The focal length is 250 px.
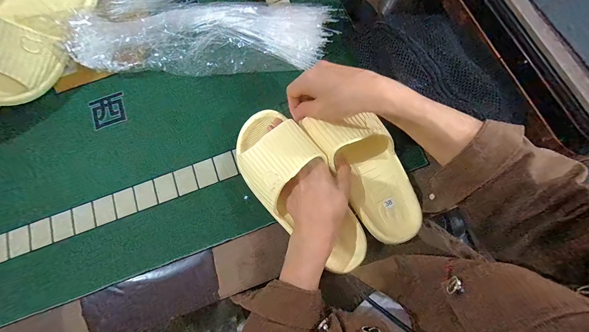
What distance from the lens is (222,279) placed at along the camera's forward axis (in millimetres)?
332

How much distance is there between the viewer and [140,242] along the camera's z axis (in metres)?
0.349

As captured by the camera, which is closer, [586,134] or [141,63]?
[586,134]

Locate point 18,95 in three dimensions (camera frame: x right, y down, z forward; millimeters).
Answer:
(-440, -112, 394)

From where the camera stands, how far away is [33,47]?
0.375m

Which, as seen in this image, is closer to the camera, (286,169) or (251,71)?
(286,169)

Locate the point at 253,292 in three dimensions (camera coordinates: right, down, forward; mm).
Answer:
(-54, 168, 331)

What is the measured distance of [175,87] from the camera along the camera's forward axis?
1.333ft

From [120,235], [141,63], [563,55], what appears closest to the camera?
[563,55]

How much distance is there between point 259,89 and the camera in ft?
1.327

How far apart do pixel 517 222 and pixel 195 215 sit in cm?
37.9

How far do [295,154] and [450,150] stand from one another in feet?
0.539

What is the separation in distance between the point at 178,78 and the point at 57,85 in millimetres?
216

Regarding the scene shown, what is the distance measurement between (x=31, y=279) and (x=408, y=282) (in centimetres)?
49.7

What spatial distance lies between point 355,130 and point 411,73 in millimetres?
204

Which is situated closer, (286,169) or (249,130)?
(286,169)

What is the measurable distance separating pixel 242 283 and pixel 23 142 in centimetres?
42.8

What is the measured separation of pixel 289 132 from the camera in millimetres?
322

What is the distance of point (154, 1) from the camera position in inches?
17.43

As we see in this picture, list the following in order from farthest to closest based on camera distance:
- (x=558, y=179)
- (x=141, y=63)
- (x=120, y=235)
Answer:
(x=141, y=63)
(x=120, y=235)
(x=558, y=179)

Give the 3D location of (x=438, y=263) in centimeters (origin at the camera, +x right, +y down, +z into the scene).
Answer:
(15.2, 10.4, 26.2)

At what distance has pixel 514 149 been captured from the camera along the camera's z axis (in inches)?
8.99

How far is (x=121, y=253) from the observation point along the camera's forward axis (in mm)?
348
